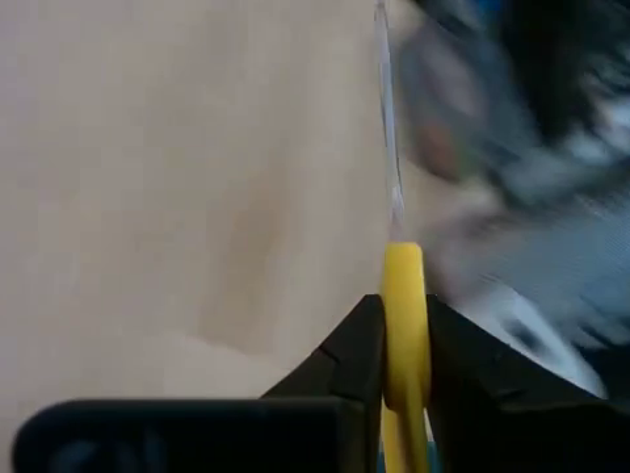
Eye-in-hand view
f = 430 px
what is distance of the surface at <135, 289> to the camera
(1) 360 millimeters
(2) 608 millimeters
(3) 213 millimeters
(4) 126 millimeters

(3) 213 millimeters

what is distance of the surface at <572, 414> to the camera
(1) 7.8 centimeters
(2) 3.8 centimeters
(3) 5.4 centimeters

(2) 3.8 centimeters

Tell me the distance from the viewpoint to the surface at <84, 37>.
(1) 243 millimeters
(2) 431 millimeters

(1) 243 millimeters

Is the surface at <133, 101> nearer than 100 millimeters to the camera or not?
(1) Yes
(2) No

(2) No

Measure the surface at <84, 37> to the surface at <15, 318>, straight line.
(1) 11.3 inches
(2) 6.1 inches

(2) 6.1 inches

